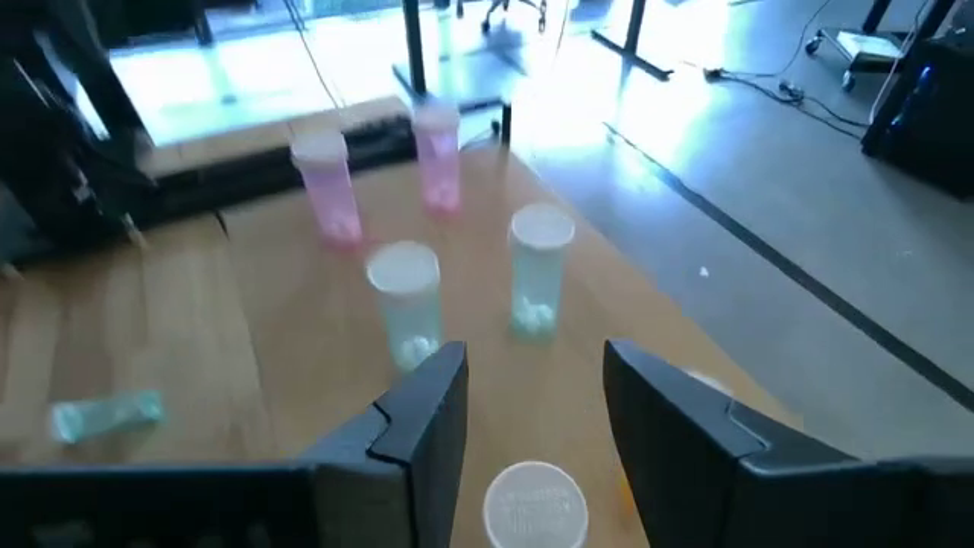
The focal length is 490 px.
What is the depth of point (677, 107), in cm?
249.0
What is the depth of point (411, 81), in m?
2.57
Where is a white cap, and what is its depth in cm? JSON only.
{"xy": [536, 503], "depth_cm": 12.3}
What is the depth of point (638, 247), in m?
1.74
